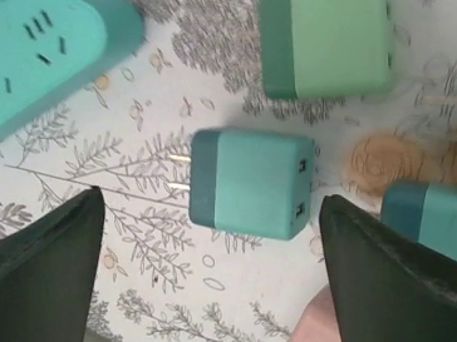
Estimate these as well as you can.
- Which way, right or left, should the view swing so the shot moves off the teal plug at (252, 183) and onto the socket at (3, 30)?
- Left
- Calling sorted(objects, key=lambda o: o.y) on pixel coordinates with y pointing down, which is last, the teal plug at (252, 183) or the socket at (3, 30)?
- The teal plug
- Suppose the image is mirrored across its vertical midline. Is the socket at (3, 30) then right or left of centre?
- Right
